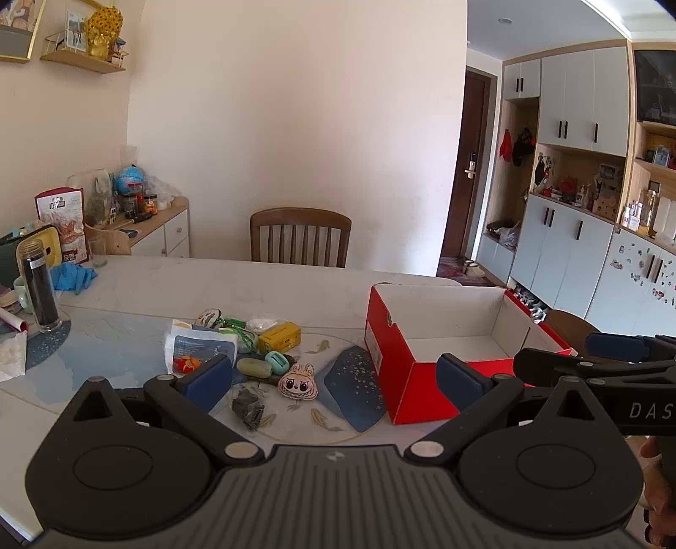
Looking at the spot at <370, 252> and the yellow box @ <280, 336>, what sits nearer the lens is the yellow box @ <280, 336>.
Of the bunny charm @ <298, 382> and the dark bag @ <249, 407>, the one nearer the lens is the dark bag.
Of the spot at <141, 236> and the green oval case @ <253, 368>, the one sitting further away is the spot at <141, 236>.
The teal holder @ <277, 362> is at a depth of 455 millimetres.
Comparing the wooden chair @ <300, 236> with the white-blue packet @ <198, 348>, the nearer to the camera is the white-blue packet.
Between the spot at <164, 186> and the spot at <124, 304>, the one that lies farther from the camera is the spot at <164, 186>.
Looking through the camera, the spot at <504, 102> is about 2522 millimetres away.
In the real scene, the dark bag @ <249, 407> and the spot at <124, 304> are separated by 431 millimetres, point to point.
